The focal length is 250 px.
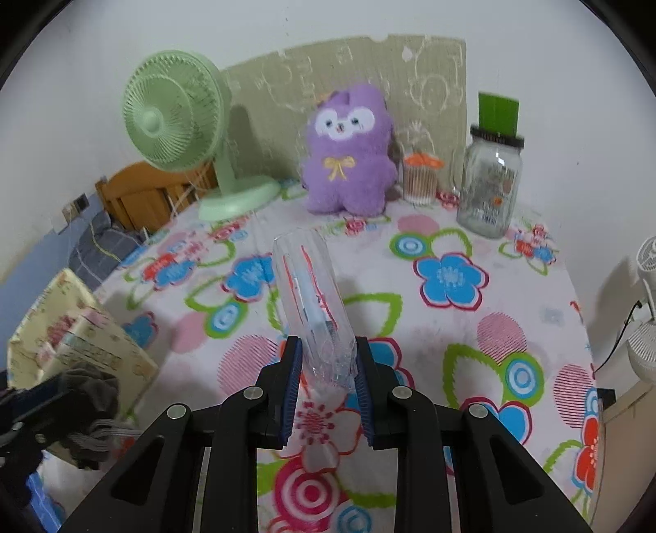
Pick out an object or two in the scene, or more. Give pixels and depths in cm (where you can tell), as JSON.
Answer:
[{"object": "glass mug jar", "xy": [490, 184]}, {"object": "clear plastic packet", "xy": [310, 295]}, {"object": "cotton-swab jar", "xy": [420, 176], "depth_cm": 32.9}, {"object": "purple plush", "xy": [349, 151], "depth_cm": 31.0}, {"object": "flowered table", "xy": [451, 328], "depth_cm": 19.7}]

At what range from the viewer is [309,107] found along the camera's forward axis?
38.7 cm

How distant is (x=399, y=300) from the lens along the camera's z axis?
229 millimetres

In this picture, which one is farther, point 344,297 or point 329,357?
point 344,297

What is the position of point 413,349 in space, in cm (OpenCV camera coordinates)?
(7.1, 5.5, 18.9)

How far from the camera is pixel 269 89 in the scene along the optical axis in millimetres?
380

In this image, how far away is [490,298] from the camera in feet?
0.695

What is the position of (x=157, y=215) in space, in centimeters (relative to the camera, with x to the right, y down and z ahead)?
(-62.2, -24.4, 76.1)

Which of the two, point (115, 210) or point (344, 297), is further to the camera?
point (115, 210)

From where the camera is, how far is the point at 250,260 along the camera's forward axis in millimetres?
307

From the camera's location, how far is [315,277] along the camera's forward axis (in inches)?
5.43

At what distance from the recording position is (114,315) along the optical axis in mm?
263

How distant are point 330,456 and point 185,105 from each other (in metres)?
0.413

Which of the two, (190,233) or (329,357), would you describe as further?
(190,233)

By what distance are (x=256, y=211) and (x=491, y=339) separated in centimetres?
38.9

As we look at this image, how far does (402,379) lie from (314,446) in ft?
0.263

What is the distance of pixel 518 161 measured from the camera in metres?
0.208

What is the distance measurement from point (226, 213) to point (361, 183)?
23.8 cm
